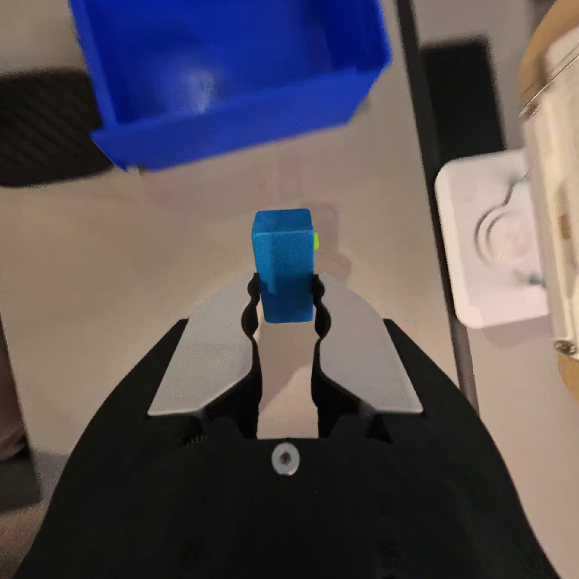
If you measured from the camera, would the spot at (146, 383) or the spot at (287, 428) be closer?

the spot at (146, 383)

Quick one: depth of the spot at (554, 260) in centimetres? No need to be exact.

19 centimeters

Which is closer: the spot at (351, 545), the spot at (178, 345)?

the spot at (351, 545)

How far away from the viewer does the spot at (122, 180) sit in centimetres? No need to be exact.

31 centimeters

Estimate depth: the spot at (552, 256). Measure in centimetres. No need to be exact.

19 centimeters

